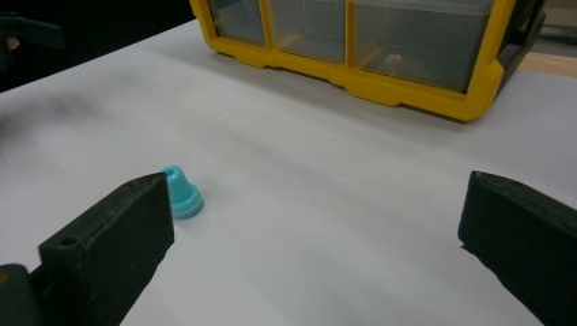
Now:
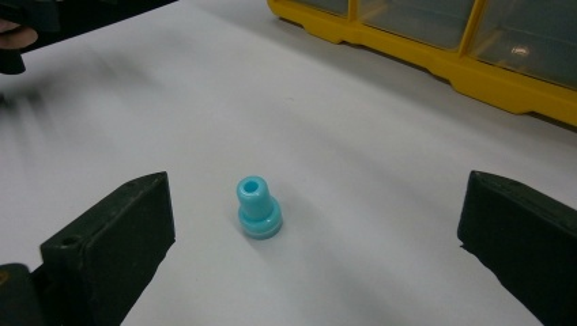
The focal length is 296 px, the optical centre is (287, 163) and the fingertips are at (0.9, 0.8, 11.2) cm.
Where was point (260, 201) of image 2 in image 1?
[178, 184]
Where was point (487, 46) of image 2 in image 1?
[370, 59]
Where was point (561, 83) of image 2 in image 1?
[419, 81]
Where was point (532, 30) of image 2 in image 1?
[403, 45]
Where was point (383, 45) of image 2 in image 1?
[294, 65]
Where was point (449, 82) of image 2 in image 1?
[345, 88]
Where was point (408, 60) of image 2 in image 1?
[314, 75]
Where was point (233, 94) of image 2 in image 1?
[172, 115]
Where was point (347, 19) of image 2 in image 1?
[266, 48]
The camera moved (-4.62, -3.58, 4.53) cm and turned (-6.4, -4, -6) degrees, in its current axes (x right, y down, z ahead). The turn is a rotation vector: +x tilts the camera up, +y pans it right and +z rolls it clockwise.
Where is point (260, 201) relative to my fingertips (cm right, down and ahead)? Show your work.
Same point in image 1: (178, 184)
Lens distortion: small
Corrected for the turn = (178, 184) rotated by (6.4, 4, 6) degrees = (201, 141)
Disparity in y = 141 − 201 = -60 px
Pixels from centre = 141 − 163 = -22 px
Depth = (focal length × move down − pixels from centre × move ahead) ÷ disparity = (296 × (-3.58) − (-22) × 4.53) ÷ (-60) = (-1059.68 − (-99.66)) ÷ (-60) = -960.02 ÷ (-60) = 16.0 cm
Right of the camera = (x − centre x) × depth ÷ focal length = (260 − 287) × 16.0 ÷ 296 = -1.5 cm
Down from the camera = (y − centre y) × depth ÷ focal length = (201 − 163) × 16.0 ÷ 296 = 2.1 cm
From the fingertips = (right, down, depth) − fingertips = (-1.5, 2.1, 16.0) − (0.9, 0.8, 11.2) = (-2.4, 1.3, 4.8) cm
Would the fingertips close on that exact spot? no
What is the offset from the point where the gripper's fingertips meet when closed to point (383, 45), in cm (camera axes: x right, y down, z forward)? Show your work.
Same point in image 1: (294, 65)
Lens distortion: small
Corrected for the turn = (294, 65) rotated by (6.4, 4, 6) degrees = (328, 29)
Disparity in x = 328 − 383 = -55 px
Pixels from centre = 328 − 287 = 41 px
Depth = (focal length × move right − pixels from centre × move ahead) ÷ disparity = (296 × (-4.62) − 41 × 4.53) ÷ (-55) = (-1367.52 − 185.73) ÷ (-55) = -1553.25 ÷ (-55) = 28.2 cm
Right of the camera ≈ 9.2 cm
Down from the camera ≈ -11.4 cm
From the fingertips = (right, down, depth) − fingertips = (9.2, -11.4, 28.2) − (0.9, 0.8, 11.2) = (8.3, -12.2, 17.0) cm
Would the fingertips close on that exact spot? no
